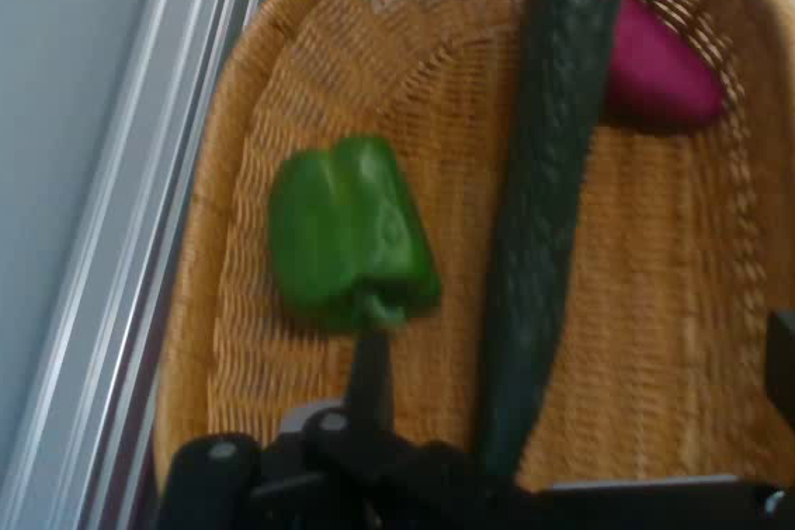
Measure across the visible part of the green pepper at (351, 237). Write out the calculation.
True size ≈ 6.8 cm
Opposite edges: (269, 263), (418, 217)
Apparent size = √((418 − 269)² + (263 − 217)²) = 156 px
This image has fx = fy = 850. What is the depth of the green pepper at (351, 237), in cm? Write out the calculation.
Distance = focal length × true size ÷ apparent size = 850 × 6.8 ÷ 156 = 37.1 cm
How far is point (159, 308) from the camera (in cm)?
50.6
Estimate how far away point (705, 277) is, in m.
0.367
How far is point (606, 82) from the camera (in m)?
0.386
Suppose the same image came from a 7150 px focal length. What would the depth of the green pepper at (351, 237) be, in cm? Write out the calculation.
Distance = focal length × true size ÷ apparent size = 7150 × 6.8 ÷ 156 = 311.7 cm
